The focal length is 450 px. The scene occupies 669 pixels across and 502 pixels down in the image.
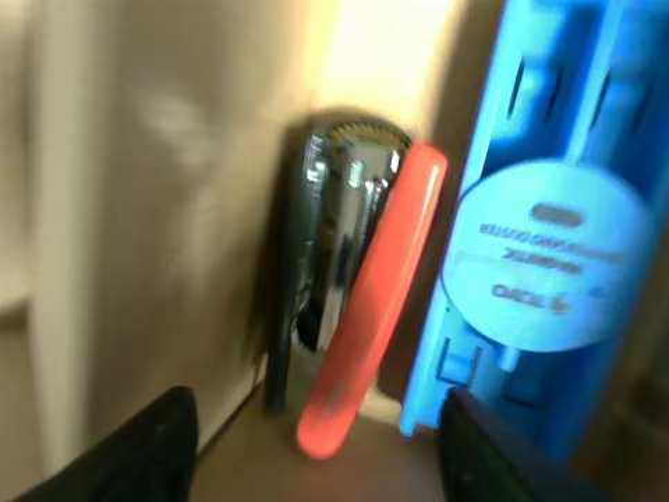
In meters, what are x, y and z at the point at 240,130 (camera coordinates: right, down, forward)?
(-0.024, -0.030, 0.113)

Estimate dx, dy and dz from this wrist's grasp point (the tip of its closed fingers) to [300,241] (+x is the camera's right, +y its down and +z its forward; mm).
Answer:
(-5, -37, 43)

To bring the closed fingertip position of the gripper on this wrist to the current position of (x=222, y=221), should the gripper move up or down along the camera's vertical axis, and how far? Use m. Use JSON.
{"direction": "up", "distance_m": 0.042}

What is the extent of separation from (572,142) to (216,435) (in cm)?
13.8

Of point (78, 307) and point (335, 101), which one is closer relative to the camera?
point (78, 307)

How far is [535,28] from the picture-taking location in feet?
0.401

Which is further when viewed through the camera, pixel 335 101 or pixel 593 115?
pixel 335 101

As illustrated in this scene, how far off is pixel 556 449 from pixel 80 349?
14.3 centimetres

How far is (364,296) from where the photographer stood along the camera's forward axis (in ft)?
0.435

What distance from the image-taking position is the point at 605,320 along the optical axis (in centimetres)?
12.6

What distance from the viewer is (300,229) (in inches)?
5.41

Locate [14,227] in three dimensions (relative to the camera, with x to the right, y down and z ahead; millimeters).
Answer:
(-134, -10, 182)

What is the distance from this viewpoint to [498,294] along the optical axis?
5.13 inches

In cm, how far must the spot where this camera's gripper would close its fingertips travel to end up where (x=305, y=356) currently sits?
5.1

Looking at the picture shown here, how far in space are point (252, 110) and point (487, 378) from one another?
111mm

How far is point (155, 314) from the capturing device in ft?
0.322

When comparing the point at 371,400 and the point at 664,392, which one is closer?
the point at 664,392

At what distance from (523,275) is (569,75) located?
0.178 ft

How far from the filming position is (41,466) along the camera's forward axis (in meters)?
0.130

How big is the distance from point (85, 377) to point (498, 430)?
0.074 meters

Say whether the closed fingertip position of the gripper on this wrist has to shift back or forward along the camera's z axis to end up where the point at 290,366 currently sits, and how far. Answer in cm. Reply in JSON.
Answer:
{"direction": "forward", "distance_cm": 5.4}

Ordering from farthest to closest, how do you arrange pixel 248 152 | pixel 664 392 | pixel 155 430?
pixel 664 392 → pixel 248 152 → pixel 155 430

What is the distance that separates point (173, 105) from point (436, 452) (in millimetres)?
146

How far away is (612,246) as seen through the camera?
121mm

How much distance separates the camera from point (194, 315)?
115 millimetres

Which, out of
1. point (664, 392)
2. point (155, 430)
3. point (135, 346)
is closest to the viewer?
point (155, 430)

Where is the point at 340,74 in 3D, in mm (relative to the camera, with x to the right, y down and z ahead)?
(2, -60, 154)
